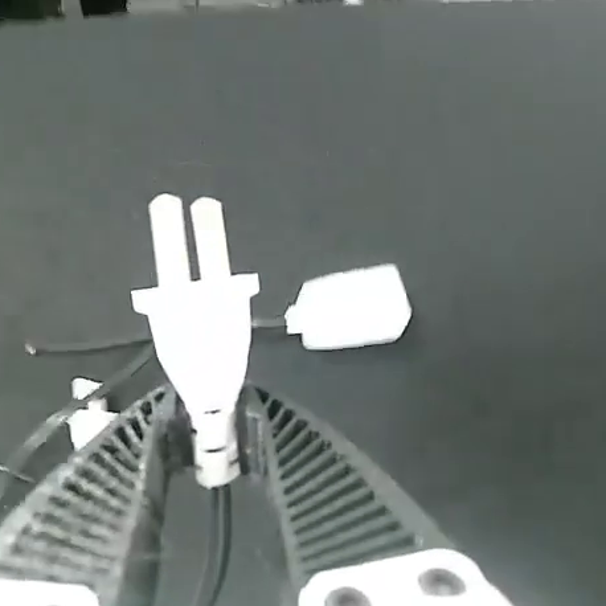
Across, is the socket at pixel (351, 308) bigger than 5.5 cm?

No

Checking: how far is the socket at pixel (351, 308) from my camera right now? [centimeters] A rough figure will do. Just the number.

28

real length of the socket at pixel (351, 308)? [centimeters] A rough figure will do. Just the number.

6

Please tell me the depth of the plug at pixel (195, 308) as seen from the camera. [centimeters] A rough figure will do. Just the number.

11

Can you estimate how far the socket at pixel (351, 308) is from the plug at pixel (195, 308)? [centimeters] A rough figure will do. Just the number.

18

